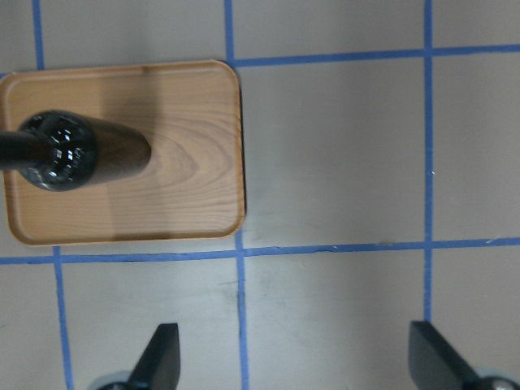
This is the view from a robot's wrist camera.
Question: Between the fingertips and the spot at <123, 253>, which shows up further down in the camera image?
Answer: the fingertips

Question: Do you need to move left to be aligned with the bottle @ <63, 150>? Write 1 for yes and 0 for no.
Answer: 1

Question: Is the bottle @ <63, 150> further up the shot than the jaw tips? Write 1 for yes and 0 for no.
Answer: 1

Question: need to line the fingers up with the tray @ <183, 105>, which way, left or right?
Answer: left

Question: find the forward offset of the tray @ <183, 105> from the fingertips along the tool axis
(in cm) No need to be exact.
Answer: 33

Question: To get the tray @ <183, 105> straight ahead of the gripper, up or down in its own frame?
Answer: up

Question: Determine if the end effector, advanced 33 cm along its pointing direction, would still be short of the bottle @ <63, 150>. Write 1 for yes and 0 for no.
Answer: 0

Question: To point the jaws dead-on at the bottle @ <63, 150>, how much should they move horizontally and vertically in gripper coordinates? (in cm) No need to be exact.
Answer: left by 18, then up by 8

